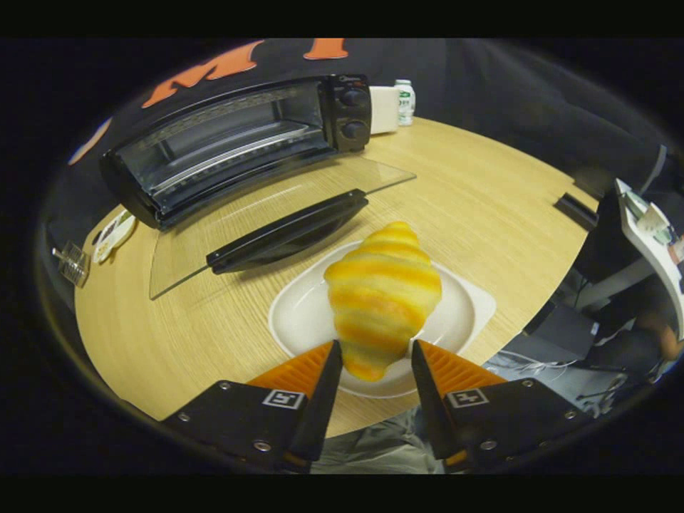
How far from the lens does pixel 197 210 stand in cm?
27.0

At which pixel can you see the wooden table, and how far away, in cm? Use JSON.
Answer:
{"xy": [485, 206], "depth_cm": 24.6}

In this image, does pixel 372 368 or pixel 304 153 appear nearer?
pixel 372 368

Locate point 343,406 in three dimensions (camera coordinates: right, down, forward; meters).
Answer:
(-0.004, 0.118, 0.130)

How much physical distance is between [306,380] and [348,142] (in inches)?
13.80

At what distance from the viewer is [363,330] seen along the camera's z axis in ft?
0.416

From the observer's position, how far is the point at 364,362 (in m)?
0.127

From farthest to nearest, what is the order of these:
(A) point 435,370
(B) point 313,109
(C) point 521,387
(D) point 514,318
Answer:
(B) point 313,109
(D) point 514,318
(A) point 435,370
(C) point 521,387

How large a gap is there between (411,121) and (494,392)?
0.640 m

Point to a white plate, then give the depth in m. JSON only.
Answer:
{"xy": [463, 313], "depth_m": 0.159}

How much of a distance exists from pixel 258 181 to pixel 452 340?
307 millimetres

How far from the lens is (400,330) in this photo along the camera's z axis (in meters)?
0.122

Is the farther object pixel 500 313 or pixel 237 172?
pixel 237 172

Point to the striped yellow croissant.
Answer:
[382,295]

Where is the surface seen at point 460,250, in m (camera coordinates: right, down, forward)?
(0.115, -0.008, 0.206)

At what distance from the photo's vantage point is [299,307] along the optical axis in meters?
0.181

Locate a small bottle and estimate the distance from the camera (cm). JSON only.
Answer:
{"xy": [405, 101], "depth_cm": 42.6}

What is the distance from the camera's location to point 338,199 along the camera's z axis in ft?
0.634

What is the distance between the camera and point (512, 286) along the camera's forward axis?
171 mm

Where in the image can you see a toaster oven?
(236, 146)

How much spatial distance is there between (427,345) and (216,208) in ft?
1.049

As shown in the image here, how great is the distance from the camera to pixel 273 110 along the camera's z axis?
37.4 cm
